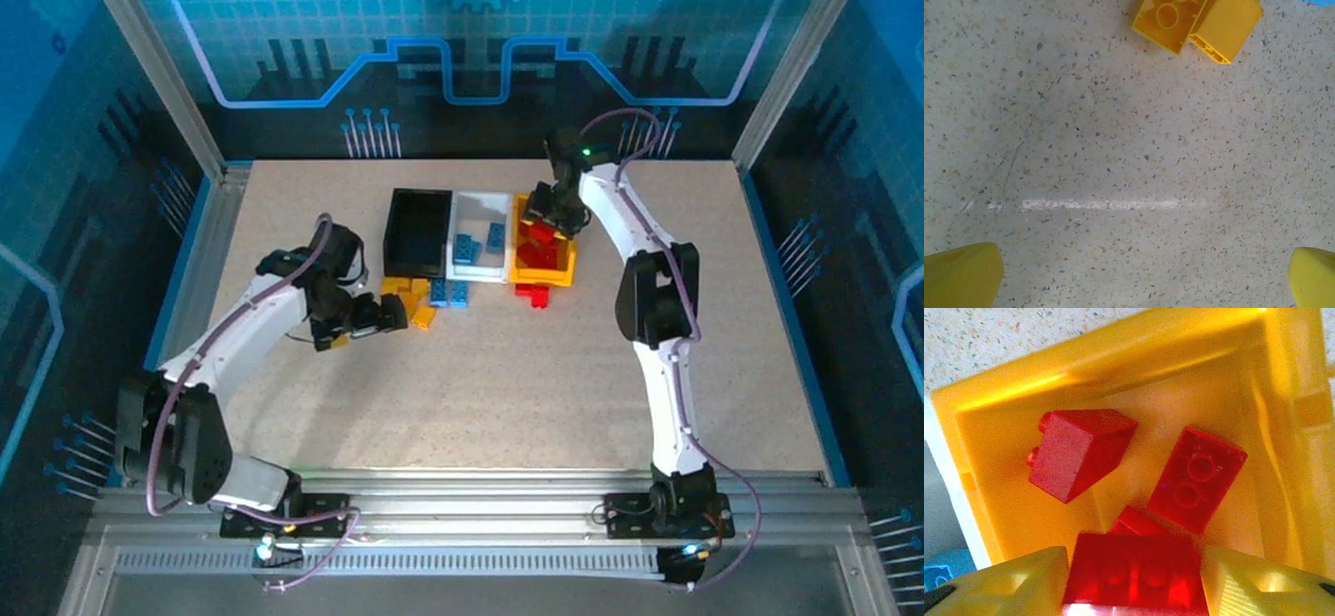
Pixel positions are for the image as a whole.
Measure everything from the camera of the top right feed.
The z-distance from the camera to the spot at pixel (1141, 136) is twenty centimetres.
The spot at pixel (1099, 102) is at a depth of eighteen centimetres.
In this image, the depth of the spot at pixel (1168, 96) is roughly nineteen centimetres.
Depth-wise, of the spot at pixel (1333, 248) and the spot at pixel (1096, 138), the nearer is the spot at pixel (1096, 138).
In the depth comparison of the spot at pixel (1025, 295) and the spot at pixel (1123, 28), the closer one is the spot at pixel (1123, 28).
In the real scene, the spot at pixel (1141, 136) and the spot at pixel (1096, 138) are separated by three centimetres, point to point.
